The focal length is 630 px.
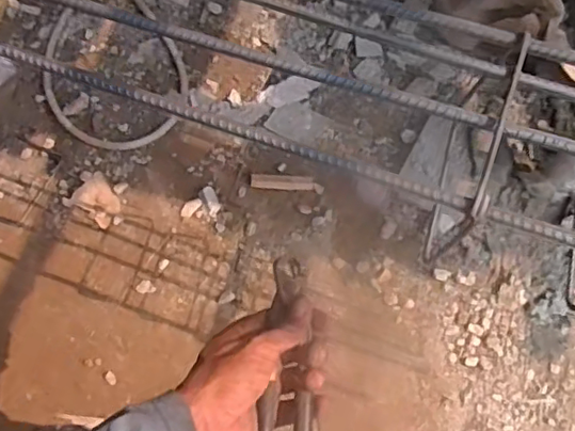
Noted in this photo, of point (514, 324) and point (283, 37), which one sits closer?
point (514, 324)

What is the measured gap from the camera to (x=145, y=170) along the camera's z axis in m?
1.525

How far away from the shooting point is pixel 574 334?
1.411 m

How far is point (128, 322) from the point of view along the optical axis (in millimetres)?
1388

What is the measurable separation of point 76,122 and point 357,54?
774mm

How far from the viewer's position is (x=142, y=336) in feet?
4.528

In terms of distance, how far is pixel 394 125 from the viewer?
1.652 metres

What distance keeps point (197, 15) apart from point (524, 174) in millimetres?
956

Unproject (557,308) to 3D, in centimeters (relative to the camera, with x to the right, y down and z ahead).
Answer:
(57.5, 20.0, 142.8)

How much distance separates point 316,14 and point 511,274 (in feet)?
2.833

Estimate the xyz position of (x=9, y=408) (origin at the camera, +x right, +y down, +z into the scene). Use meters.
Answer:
(-0.601, 0.412, 1.314)

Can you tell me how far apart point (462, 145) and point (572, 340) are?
1.663 ft

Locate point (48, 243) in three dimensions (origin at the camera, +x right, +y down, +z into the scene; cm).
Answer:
(-56.6, 6.5, 144.1)

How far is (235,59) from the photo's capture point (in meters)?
1.683

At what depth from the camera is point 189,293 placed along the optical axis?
1419 millimetres

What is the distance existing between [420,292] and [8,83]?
115.4 cm

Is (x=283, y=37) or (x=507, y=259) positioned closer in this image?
(x=507, y=259)

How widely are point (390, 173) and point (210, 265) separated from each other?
0.500 metres

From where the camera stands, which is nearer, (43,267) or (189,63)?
(43,267)

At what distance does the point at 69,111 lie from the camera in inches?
61.68

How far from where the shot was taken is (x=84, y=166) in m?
1.520
